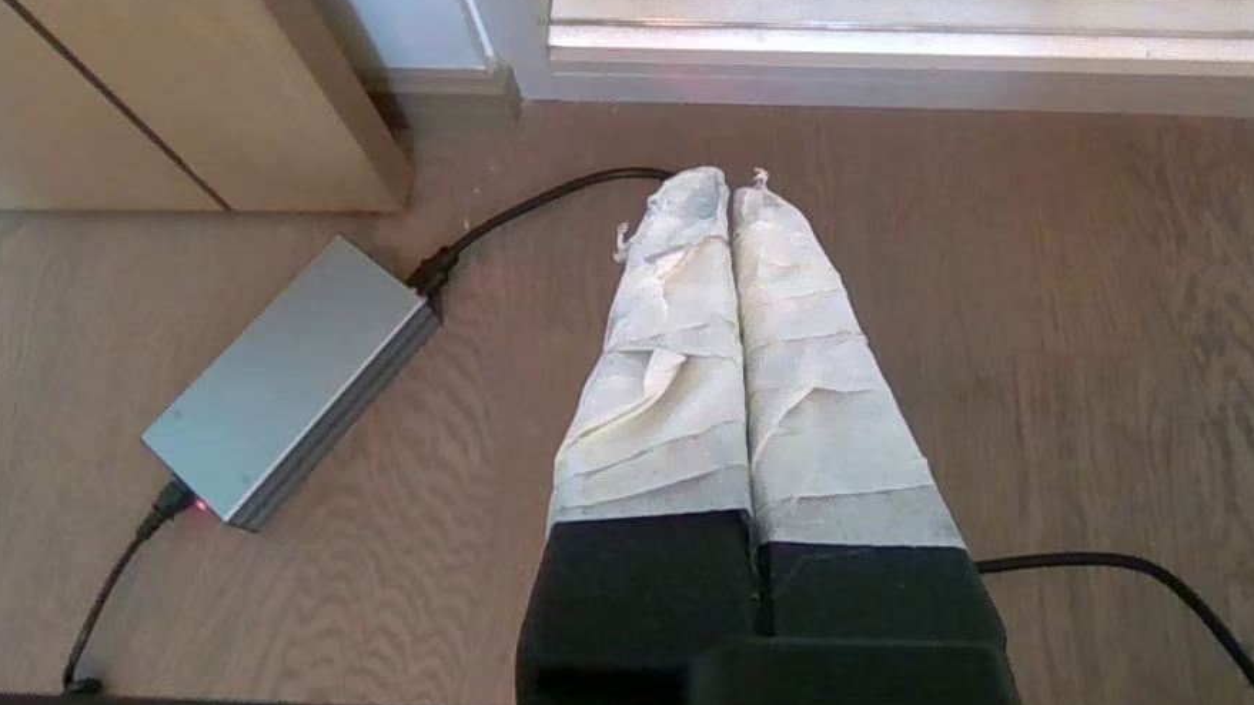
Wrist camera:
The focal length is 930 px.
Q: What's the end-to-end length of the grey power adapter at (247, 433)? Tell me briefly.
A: That's around 21.6 centimetres.
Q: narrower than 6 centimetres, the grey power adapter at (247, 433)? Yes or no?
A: no
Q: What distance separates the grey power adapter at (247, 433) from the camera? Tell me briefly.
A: It's roughly 70.2 centimetres from the lens.
